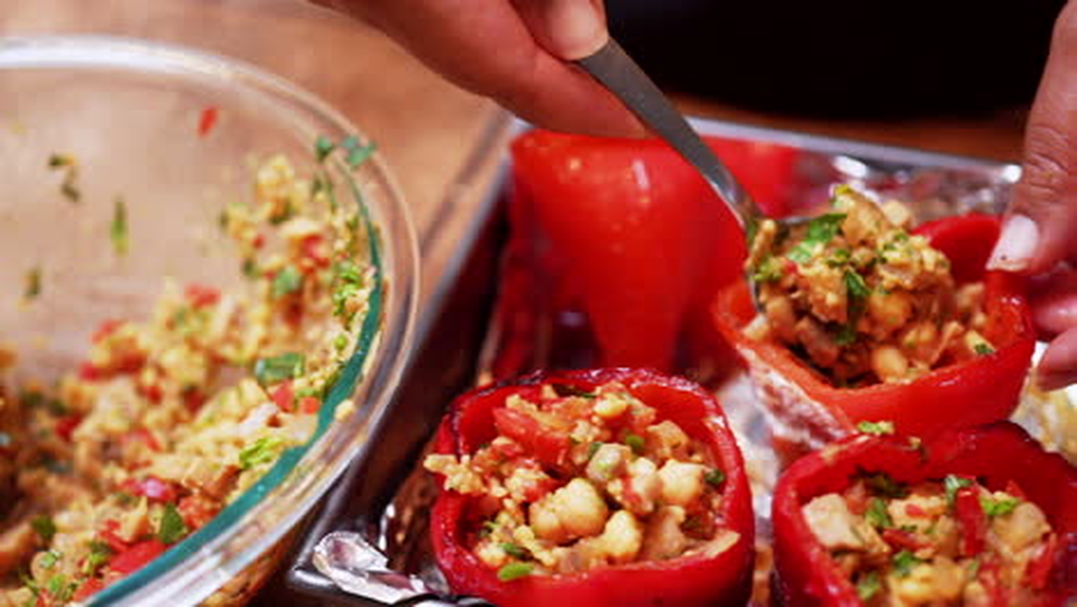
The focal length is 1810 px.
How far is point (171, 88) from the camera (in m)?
0.54
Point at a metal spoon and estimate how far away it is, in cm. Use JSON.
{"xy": [675, 134], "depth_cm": 47.6}
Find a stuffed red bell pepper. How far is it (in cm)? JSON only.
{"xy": [880, 323], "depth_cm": 46.0}
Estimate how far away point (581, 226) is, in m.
0.53
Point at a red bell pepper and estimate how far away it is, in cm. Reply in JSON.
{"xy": [914, 396], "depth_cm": 45.2}
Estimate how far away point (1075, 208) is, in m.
0.47
